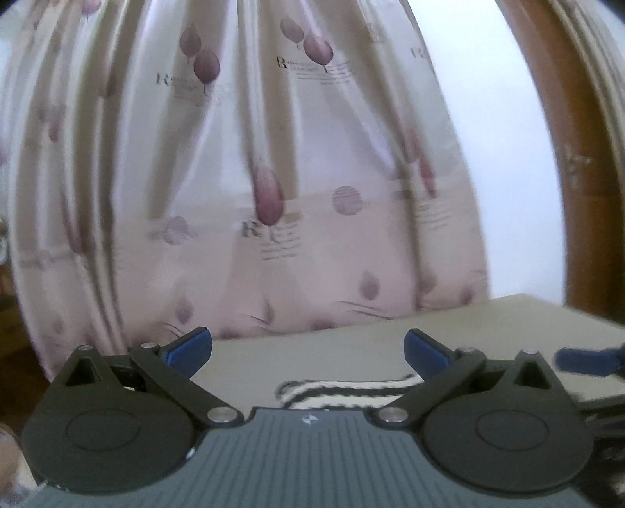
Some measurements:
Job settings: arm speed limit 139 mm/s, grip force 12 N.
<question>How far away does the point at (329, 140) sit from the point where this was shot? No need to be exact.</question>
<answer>The depth of the point at (329, 140) is 70 cm.</answer>
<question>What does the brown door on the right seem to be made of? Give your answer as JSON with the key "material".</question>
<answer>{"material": "wood"}</answer>
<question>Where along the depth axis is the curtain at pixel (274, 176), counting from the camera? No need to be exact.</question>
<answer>The curtain at pixel (274, 176) is at a depth of 65 cm.</answer>
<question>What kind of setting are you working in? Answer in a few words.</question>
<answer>Indoors, in a room</answer>
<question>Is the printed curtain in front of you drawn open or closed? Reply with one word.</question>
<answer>Closed</answer>
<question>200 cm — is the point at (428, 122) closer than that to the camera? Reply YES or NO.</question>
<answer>YES</answer>
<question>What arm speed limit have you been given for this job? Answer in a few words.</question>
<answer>139 mm/s</answer>
